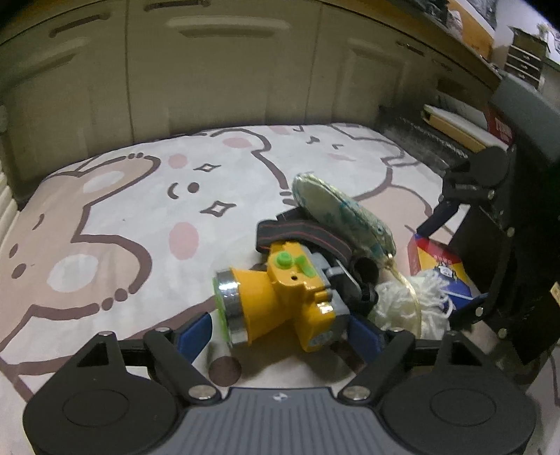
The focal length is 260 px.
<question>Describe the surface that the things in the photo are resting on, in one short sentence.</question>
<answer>They are on a pale sofa or padded seat covered in fabric with a dark swirling pattern.</answer>
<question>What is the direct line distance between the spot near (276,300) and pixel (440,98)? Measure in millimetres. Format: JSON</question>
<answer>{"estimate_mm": 741}</answer>
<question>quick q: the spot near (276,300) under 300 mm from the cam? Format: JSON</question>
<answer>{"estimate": true}</answer>
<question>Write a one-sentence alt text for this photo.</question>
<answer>A black gripper faces a small pile of mixed items, including an orange object and something white and crumpled, on a patterned seat.</answer>
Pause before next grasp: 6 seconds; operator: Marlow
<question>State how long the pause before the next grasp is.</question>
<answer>6 seconds</answer>
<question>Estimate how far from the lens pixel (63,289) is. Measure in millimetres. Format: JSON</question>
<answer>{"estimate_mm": 175}</answer>
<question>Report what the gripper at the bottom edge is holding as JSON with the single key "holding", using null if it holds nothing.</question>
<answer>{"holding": null}</answer>
